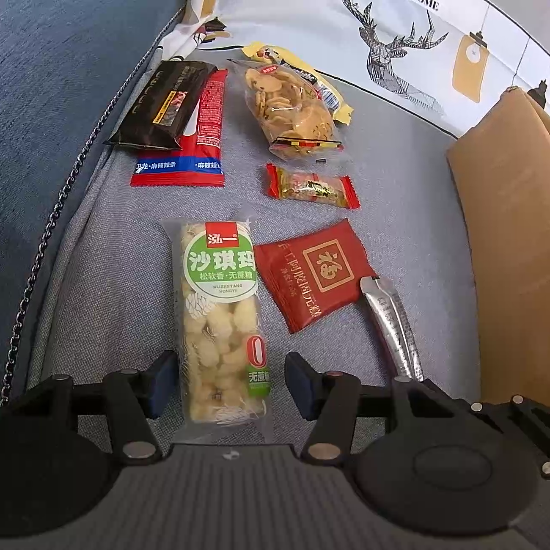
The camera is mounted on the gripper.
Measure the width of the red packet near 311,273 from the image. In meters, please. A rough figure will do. ~0.05m.
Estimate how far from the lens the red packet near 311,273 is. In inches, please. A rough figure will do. ~7in.
